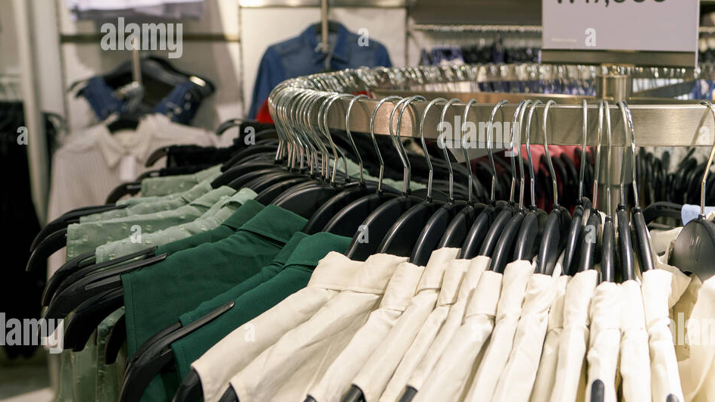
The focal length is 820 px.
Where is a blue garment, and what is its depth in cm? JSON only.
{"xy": [313, 57], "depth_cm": 284.1}
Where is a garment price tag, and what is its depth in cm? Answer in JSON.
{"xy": [622, 1], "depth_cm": 113.7}
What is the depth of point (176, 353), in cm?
75.8
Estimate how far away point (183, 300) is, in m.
0.851
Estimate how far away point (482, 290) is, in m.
0.771
